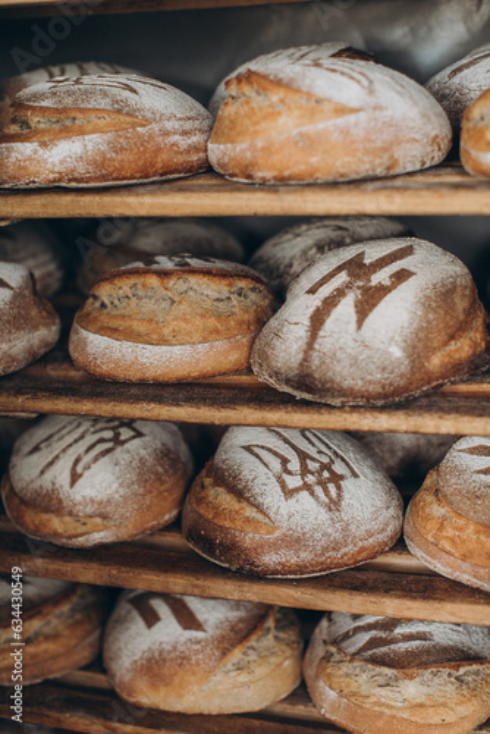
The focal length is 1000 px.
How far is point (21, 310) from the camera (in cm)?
114.1
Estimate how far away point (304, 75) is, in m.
0.961
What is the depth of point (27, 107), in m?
1.025
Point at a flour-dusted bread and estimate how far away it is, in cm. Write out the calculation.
Location: (326, 121)
Edge pixels: (214, 121), (446, 118)
Apparent size = sqrt((446 - 214)^2 + (121 - 118)^2) = 232 px
True size ≈ 22.0 cm
Depth = focal length * true size / apparent size = 1000 * 22.0 / 232 = 94.8 cm
